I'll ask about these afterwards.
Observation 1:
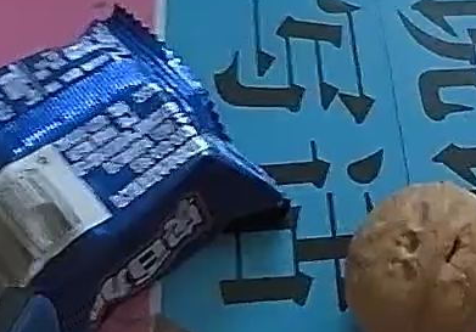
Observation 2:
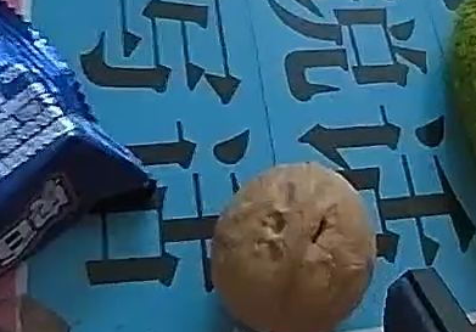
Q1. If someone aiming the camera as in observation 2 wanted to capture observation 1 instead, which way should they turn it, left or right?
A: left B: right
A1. A

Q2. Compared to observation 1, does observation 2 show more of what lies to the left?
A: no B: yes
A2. A

